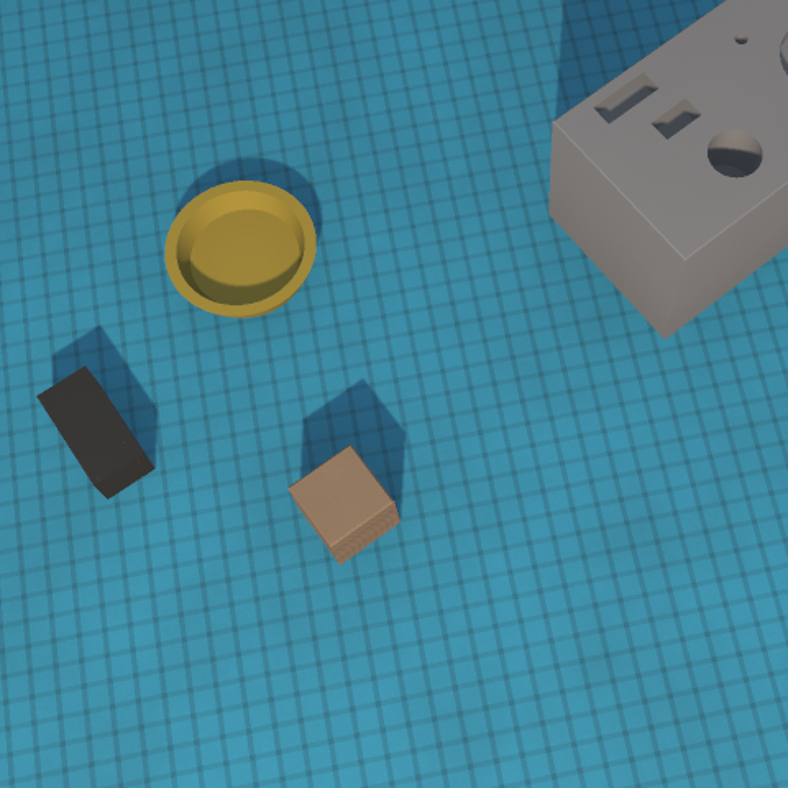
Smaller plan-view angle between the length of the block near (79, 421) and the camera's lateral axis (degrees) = 56
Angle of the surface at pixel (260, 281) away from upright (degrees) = 90
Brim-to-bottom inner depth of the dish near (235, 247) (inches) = 0.4
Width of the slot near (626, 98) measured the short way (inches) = 0.4
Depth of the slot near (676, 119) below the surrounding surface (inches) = 0.3
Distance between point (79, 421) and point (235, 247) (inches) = 4.0
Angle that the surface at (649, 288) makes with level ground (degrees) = 90
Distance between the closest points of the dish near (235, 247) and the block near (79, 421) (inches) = 1.9
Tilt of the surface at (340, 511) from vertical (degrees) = 90
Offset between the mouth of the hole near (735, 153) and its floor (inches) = 1.0
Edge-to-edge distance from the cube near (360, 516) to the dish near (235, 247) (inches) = 3.0
